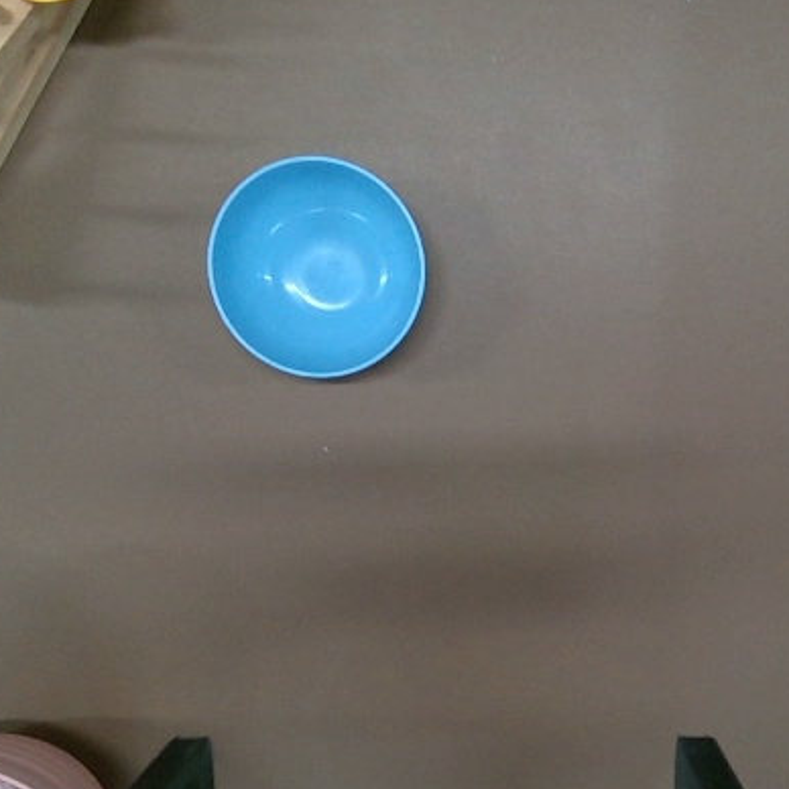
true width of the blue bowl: 134 mm
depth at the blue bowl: 522 mm
